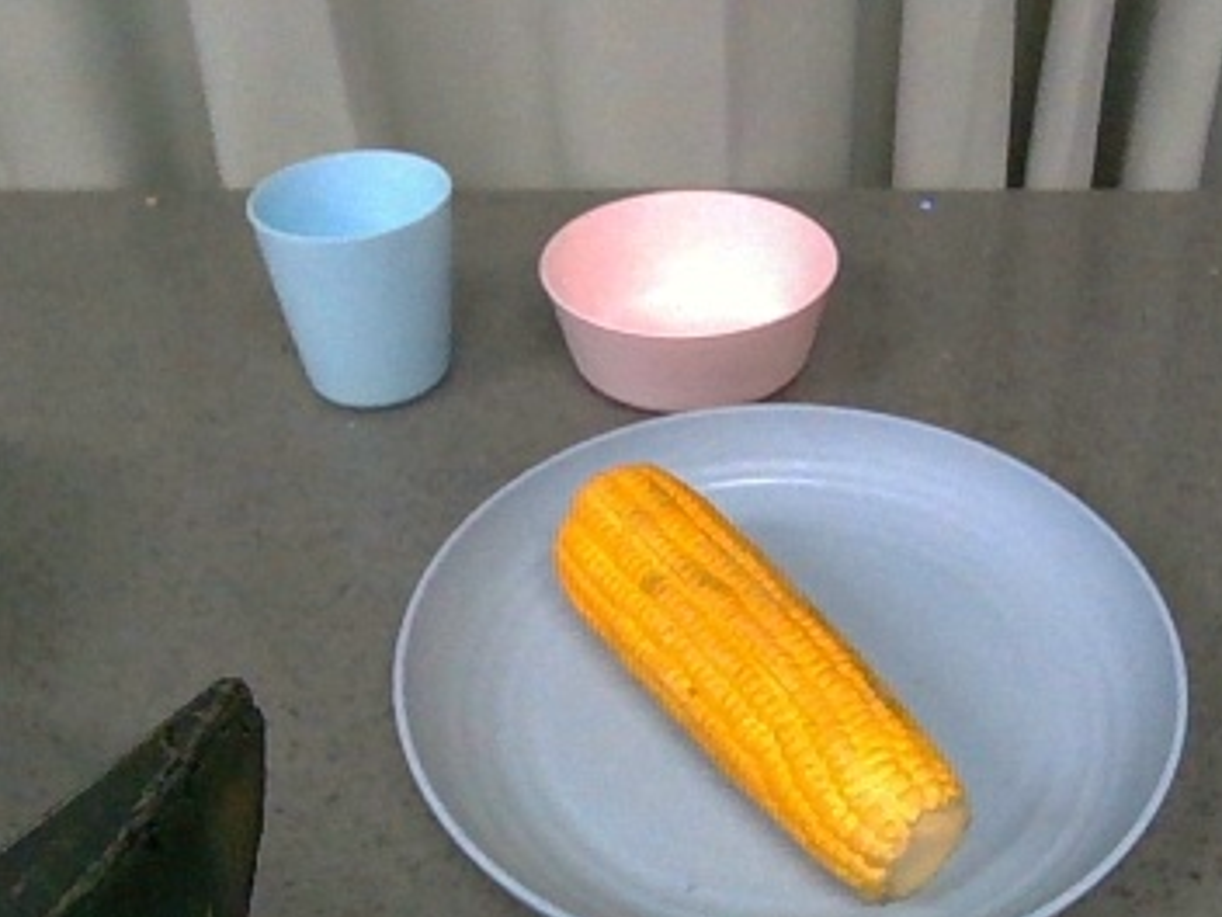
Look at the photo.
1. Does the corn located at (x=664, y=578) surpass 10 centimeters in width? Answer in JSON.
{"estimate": false}
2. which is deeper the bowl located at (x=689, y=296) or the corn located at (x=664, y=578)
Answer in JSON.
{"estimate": "bowl"}
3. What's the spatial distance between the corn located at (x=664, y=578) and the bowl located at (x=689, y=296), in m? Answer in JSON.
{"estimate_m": 0.230}
